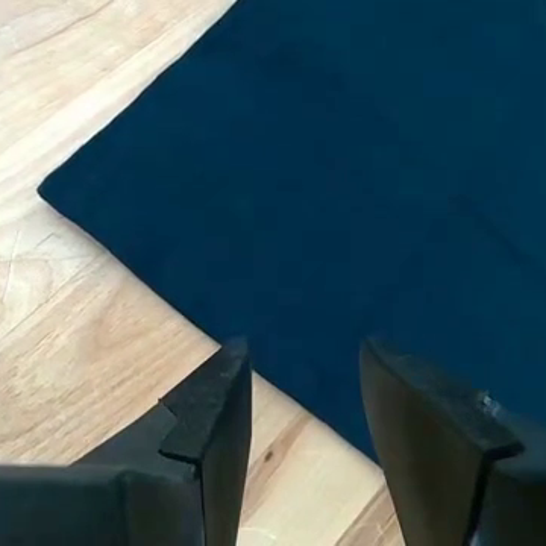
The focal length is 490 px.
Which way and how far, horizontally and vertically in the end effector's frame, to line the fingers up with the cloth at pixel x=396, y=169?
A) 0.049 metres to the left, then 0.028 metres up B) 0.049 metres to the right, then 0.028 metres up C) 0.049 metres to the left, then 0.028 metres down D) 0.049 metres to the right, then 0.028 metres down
B

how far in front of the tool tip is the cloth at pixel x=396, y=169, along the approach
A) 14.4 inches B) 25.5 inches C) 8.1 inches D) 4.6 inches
D

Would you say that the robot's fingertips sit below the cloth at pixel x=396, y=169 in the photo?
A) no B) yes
B

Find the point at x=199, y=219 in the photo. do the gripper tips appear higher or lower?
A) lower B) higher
A

